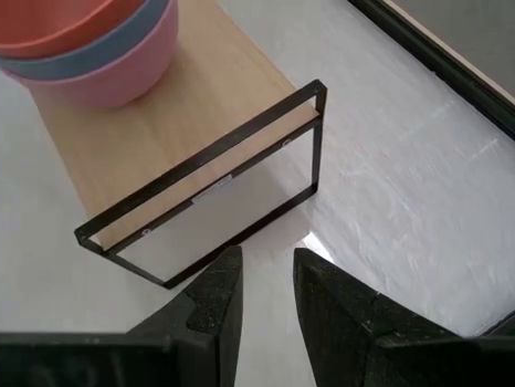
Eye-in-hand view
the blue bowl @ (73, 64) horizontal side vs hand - left
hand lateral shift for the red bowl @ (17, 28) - left: 206 mm
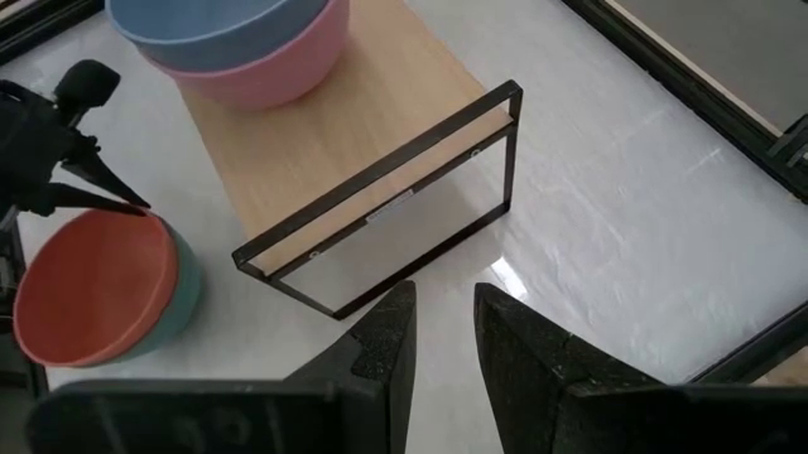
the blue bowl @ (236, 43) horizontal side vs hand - left
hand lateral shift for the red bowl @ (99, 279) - left: 316 mm
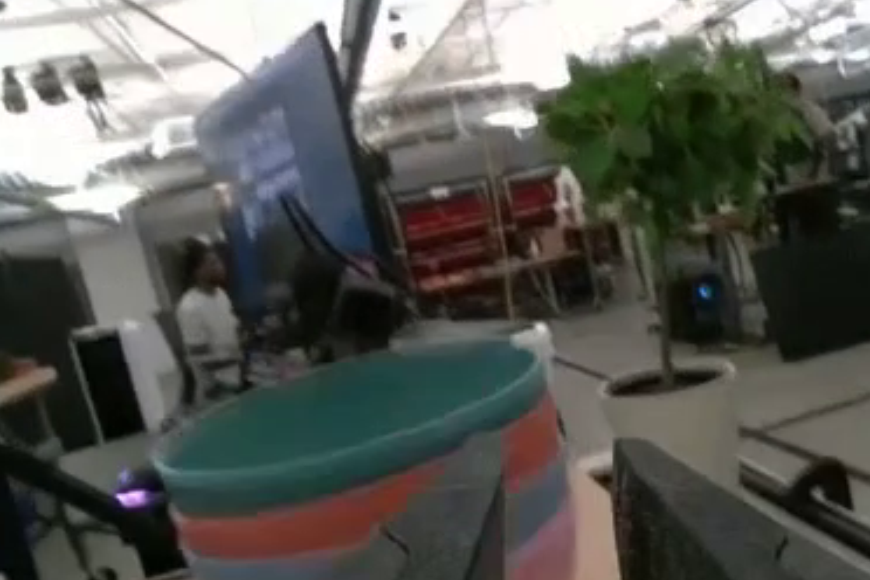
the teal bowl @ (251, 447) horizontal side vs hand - left
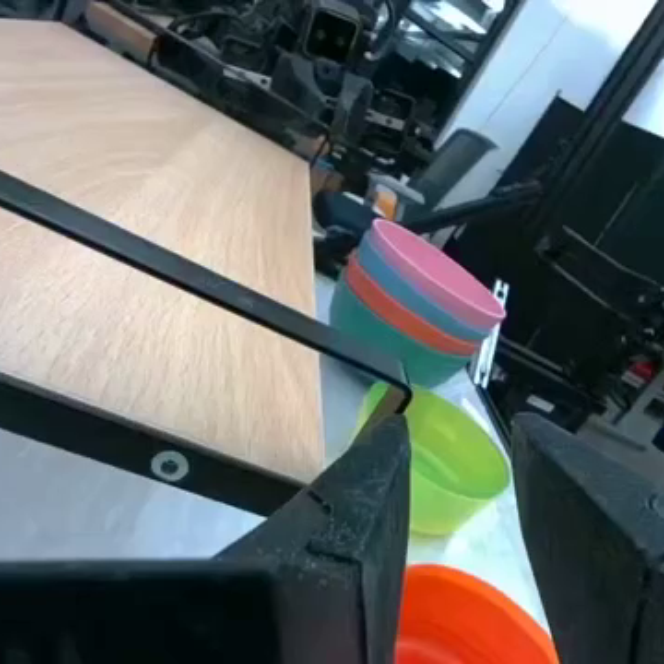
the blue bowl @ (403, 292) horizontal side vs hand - left
